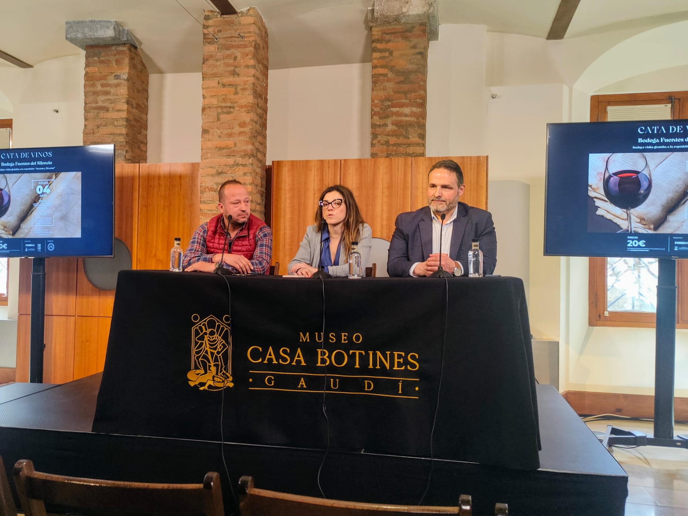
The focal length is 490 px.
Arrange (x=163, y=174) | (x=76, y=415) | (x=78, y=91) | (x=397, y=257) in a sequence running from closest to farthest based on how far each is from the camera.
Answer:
1. (x=76, y=415)
2. (x=397, y=257)
3. (x=163, y=174)
4. (x=78, y=91)

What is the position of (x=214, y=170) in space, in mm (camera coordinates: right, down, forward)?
(-1205, -811, 4523)

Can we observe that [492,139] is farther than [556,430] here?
Yes

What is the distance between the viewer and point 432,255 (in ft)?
6.70

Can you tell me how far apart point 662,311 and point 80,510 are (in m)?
3.27

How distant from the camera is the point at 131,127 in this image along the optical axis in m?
5.17

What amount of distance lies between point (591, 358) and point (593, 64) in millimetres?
2766

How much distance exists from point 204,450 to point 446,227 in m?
1.53

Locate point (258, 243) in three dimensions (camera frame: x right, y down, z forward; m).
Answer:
(-0.48, -0.08, 2.77)

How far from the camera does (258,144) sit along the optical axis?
4712mm

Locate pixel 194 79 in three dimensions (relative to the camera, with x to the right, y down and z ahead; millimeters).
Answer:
(-1727, -2061, 5611)

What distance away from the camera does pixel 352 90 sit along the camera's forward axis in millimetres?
5365

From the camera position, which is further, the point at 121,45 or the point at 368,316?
the point at 121,45

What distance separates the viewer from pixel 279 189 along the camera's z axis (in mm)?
4342

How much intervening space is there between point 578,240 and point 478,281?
172cm

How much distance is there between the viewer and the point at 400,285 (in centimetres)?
172

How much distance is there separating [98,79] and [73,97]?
0.68m

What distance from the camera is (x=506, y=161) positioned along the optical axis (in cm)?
478

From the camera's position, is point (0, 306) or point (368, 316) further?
point (0, 306)

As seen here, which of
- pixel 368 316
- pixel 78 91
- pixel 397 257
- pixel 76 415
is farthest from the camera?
pixel 78 91

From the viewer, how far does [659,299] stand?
313cm

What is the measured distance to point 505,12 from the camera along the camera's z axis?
4.50 metres

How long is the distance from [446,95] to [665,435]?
3.32 meters
